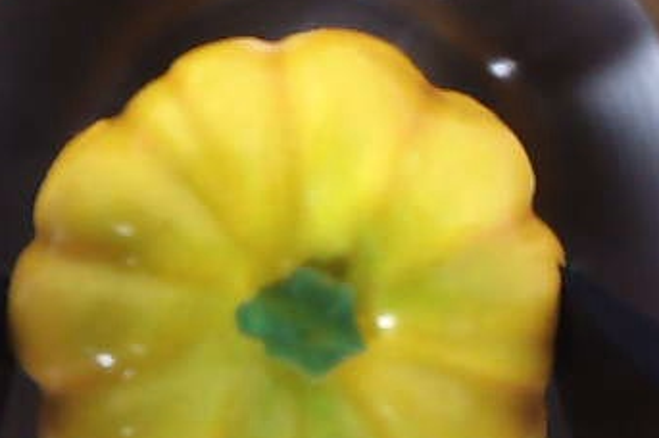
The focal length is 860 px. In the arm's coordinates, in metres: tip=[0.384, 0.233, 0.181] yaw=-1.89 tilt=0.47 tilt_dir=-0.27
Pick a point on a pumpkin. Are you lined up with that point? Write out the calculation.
Pumpkin: pixel (292, 285)
Spot straight below the gripper: (287, 303)
Offset right in the image ~ 0.001 m
Offset up in the image ~ 0.006 m
Image right, in the arm's axes = (cos(yaw), sin(yaw)) = (cos(-1.89), sin(-1.89)) = (-0.314, -0.949)
Image up, in the arm's axes = (-sin(yaw), cos(yaw)) = (0.949, -0.314)
Move = offset right * image right + offset up * image up = 0.001 * (-0.314, -0.949) + 0.006 * (0.949, -0.314) = (0.005, -0.003) m
Goal = tip + move = (0.384, 0.233) + (0.005, -0.003) = (0.389, 0.230) m
Distance to move = sqrt(0.005**2 + (-0.003)**2) = 0.006 m
Lined up (within 0.02 m)? 0.006 < 0.02, so yes
